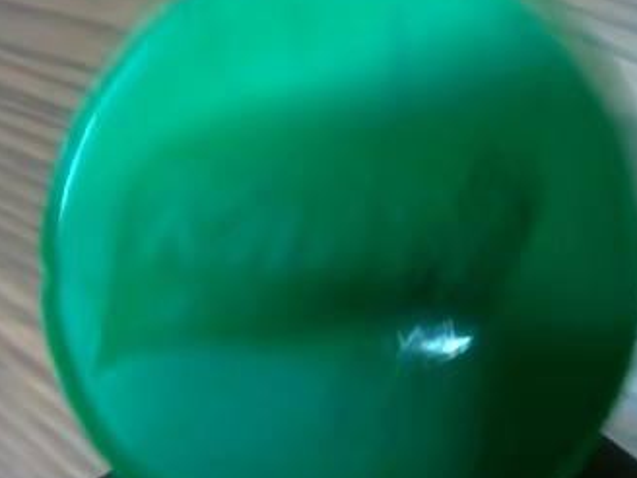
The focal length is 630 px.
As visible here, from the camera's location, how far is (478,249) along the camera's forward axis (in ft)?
0.22

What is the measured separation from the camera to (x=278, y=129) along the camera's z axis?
0.07 m

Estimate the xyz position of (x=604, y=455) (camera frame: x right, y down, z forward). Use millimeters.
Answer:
(37, 28, 77)

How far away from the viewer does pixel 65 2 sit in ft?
0.60

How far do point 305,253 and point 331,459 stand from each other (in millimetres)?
21

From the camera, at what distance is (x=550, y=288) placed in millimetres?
64

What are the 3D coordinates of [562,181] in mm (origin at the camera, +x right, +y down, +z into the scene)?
(26, -6, 65)

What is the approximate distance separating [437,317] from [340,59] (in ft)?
0.10

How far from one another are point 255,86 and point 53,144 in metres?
0.13

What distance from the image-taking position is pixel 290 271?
2.71 inches

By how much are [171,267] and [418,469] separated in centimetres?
3.3

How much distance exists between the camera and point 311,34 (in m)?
0.07

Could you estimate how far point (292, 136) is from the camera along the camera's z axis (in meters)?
0.07

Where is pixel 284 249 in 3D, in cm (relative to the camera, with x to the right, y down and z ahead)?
(-0.3, 0.1, 6.9)

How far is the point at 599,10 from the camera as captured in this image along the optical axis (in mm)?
136

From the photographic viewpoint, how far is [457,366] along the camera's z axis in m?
0.07

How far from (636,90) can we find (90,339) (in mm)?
121
